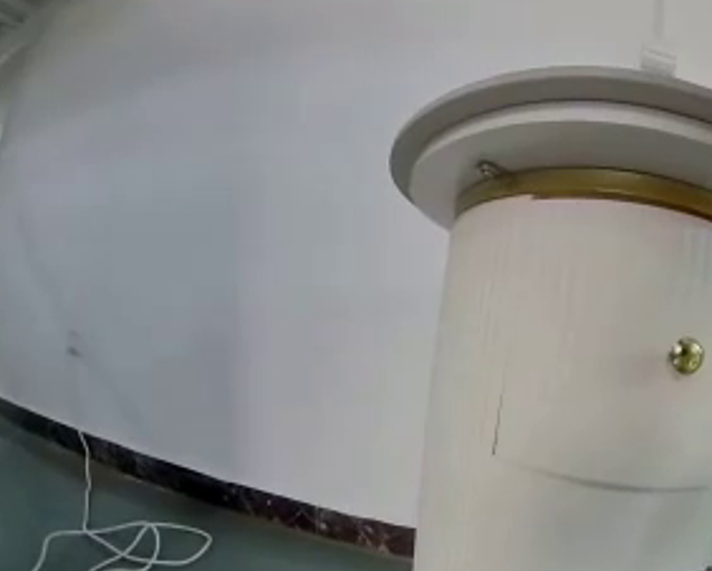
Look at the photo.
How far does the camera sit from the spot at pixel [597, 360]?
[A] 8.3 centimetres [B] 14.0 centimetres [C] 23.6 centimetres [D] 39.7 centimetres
C
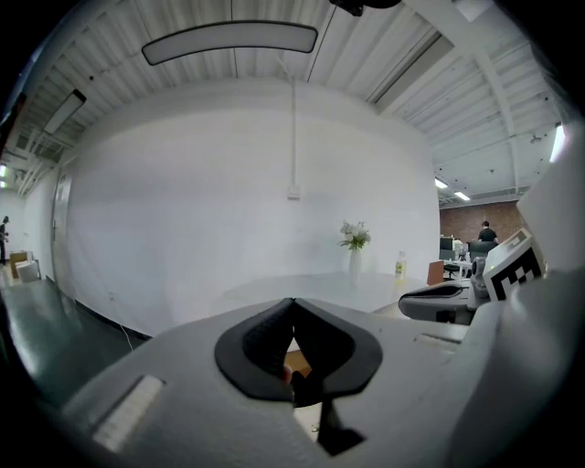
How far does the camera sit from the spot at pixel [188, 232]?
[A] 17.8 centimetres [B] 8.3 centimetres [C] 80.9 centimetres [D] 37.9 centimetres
C
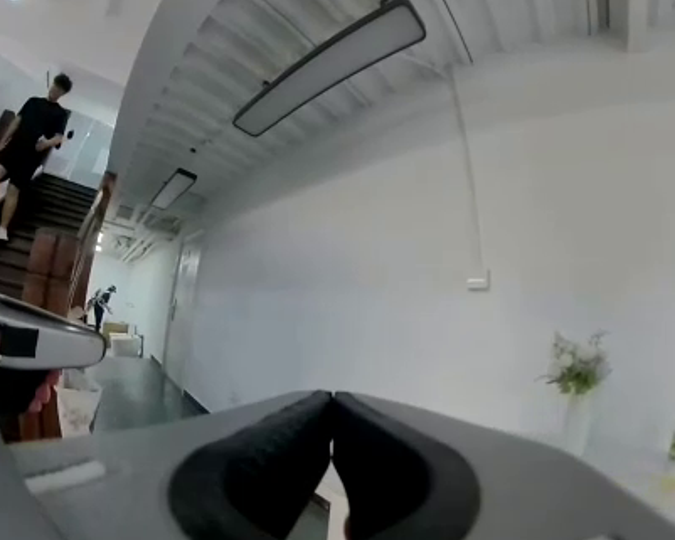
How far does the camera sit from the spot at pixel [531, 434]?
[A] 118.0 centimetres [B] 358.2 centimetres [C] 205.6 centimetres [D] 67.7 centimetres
D
